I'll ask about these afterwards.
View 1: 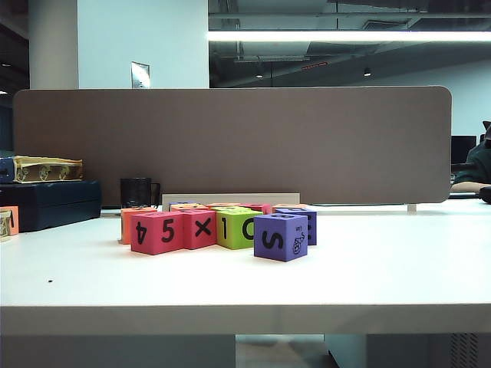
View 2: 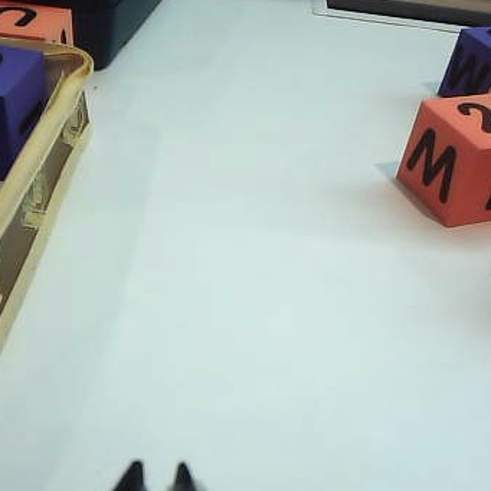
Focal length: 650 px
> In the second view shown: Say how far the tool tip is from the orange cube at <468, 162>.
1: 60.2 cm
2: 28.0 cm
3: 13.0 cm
2
